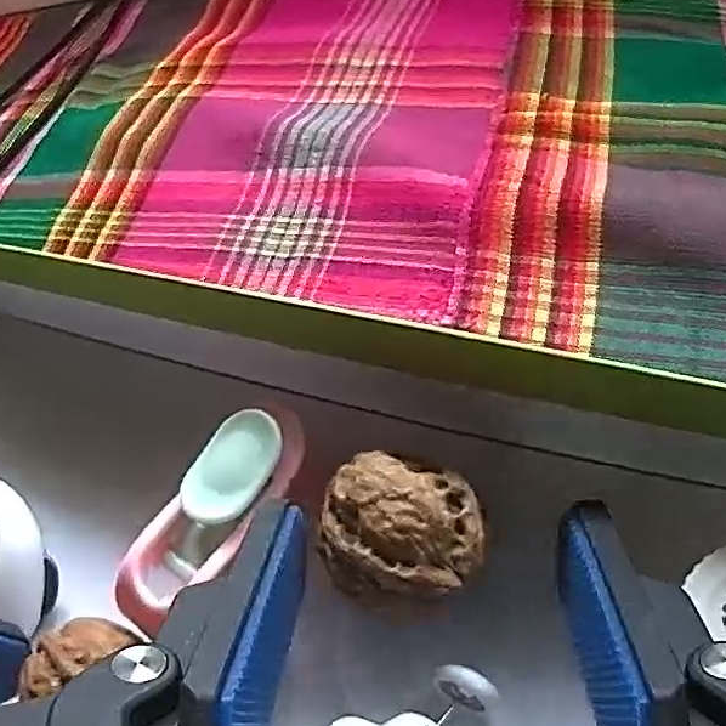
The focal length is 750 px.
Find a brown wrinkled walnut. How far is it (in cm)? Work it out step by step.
Position in the image: (403, 523)
Edge pixels: (317, 520), (486, 530)
Size in pixels = √((486 - 317)² + (530 - 520)²) = 169 px
Physical size ≈ 2.7 cm
Distance = focal length × physical size / size in pixels = 750 × 2.7 / 169 = 12.0 cm
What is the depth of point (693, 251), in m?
0.161
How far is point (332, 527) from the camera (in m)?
0.115
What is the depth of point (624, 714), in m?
0.076
